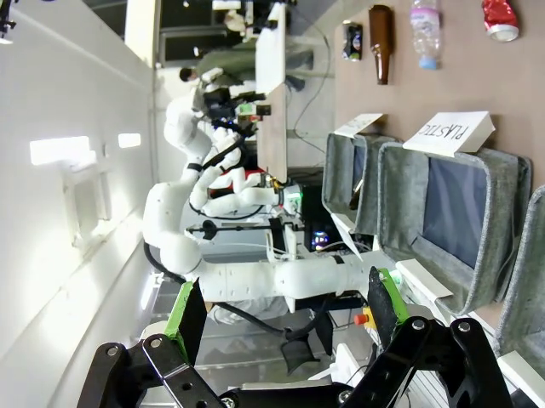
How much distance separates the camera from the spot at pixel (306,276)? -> 81.0 cm
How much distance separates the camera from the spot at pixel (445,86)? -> 44.9 cm
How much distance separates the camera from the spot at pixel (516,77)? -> 28.3 cm
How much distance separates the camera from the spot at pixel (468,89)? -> 39.9 cm
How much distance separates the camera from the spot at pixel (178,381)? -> 8.0 cm
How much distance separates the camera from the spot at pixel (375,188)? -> 57.2 cm
